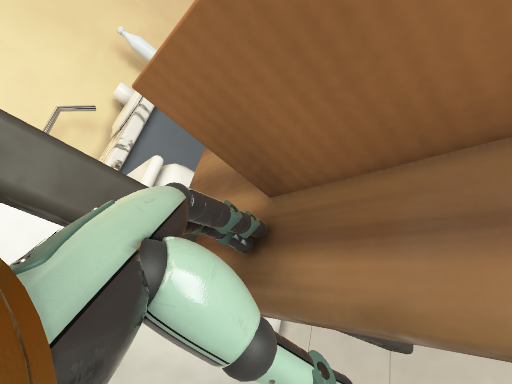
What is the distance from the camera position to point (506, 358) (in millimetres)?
99

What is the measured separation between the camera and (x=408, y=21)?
87mm

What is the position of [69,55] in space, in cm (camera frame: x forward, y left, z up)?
(118.5, 77.2, 56.5)

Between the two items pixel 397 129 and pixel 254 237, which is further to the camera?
pixel 254 237

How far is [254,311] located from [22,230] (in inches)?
33.10

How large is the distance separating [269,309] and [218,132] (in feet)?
0.344

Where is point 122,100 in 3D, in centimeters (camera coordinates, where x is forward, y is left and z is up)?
(119.7, 55.8, 38.3)

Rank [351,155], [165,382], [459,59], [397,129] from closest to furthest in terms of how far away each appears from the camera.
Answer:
[459,59] < [397,129] < [351,155] < [165,382]

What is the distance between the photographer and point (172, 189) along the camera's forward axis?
0.360ft

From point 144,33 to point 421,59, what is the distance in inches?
65.31

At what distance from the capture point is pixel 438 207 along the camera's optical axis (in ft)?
0.377

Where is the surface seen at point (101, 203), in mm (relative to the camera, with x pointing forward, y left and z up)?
(209, 113, -8)

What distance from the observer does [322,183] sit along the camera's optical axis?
6.65 inches

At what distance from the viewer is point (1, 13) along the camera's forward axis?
3.469 ft

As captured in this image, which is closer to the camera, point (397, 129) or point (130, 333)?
point (130, 333)

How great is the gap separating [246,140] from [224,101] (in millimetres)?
27

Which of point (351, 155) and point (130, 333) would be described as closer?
point (130, 333)

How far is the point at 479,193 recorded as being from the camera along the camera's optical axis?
0.106 meters

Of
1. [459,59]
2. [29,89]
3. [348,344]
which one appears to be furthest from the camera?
[29,89]

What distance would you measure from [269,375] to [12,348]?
69 mm

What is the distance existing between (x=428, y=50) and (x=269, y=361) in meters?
0.108

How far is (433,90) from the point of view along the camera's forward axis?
102 millimetres

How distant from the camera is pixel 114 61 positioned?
1.308m
